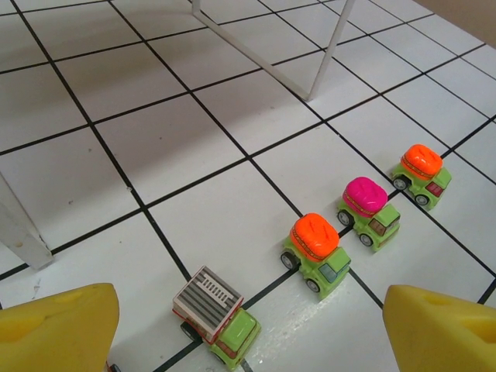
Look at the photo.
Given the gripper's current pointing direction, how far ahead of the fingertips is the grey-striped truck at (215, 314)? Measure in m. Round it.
About 0.04 m
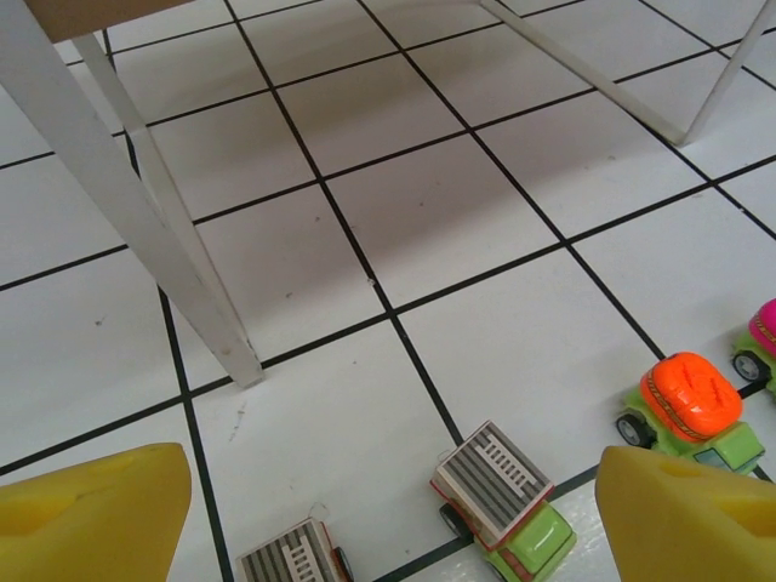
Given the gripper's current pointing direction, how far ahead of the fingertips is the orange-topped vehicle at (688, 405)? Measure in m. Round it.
About 0.06 m
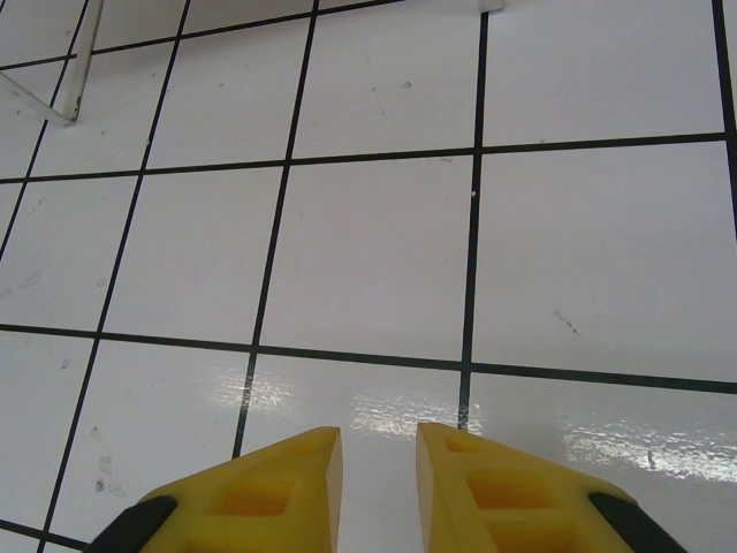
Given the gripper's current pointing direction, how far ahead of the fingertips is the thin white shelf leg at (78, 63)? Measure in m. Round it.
About 0.29 m
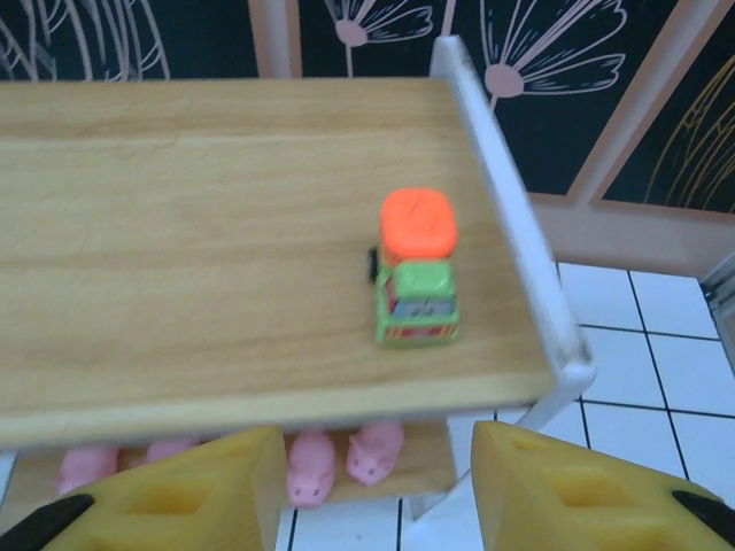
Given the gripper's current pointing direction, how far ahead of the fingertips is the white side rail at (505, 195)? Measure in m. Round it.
About 0.11 m
